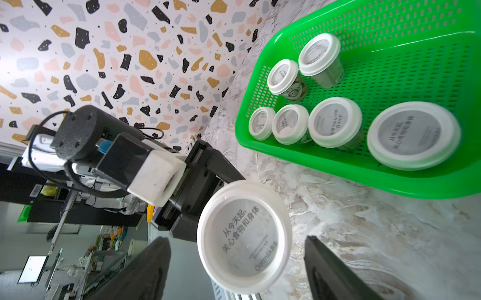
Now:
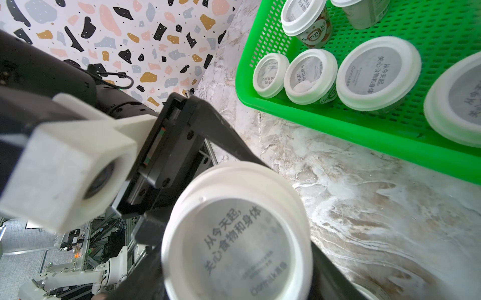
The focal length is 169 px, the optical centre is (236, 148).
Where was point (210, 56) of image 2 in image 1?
[215, 107]
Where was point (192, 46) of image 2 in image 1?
[200, 101]
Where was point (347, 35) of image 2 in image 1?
[318, 92]
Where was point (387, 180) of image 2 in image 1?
[362, 204]
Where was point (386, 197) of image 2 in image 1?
[363, 218]
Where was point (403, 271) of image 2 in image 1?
[386, 286]
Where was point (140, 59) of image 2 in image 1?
[157, 112]
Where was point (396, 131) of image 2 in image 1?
[362, 162]
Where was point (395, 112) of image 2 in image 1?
[359, 147]
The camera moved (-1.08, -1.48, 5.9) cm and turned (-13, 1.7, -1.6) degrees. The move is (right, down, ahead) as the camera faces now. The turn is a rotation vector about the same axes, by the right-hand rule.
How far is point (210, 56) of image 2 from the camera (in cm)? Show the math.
In image 1: (215, 107)
Lens distortion: small, but non-square pixels can throw off triangulation
Depth by eye ≈ 68.0 cm
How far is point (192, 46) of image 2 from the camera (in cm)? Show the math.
In image 1: (200, 101)
Lens distortion: small, but non-square pixels can throw off triangulation
Depth by eye ≈ 63.5 cm
